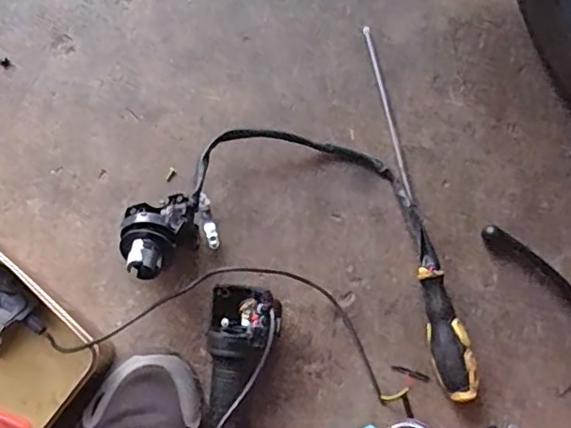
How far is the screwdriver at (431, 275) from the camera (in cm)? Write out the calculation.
Opposite edges: (363, 28), (468, 403)
True size across the line of sight ≈ 34.3 cm
Size in the image = √((468 − 363)² + (403 − 28)²) = 389 px
Focal length ≈ 560 px
Distance from the camera = focal length × true size ÷ size in the image = 560 × 34.3 ÷ 389 = 49.4 cm
